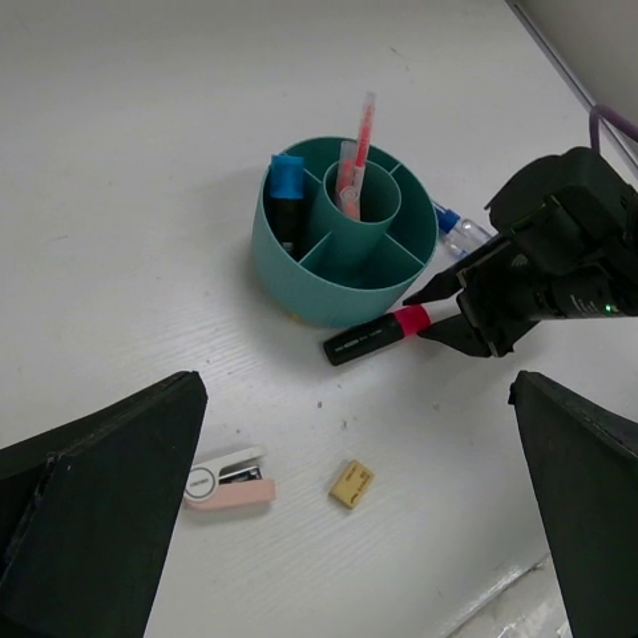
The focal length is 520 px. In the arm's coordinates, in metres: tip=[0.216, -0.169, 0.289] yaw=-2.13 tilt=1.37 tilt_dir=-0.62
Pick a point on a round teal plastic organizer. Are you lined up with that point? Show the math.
Round teal plastic organizer: at (358, 266)
Going straight down, the gripper lands at: (250, 511)
Error right in the image ≈ 0.063 m
Error up in the image ≈ 0.193 m
Image right, in the arm's axes = (cos(yaw), sin(yaw)) = (cos(-2.13), sin(-2.13)) = (-0.531, -0.848)
Image up, in the arm's axes = (-sin(yaw), cos(yaw)) = (0.848, -0.531)
Move = error right × image right + error up × image up = 0.063 × (-0.531, -0.848) + 0.193 × (0.848, -0.531) = (0.130, -0.156) m
Target = tip + move = (0.216, -0.169) + (0.130, -0.156) = (0.346, -0.325) m
Length of the move = √(0.130² + (-0.156)²) = 0.203 m
Lined up (within 0.02 m)? 0.203 ≥ 0.02, so no
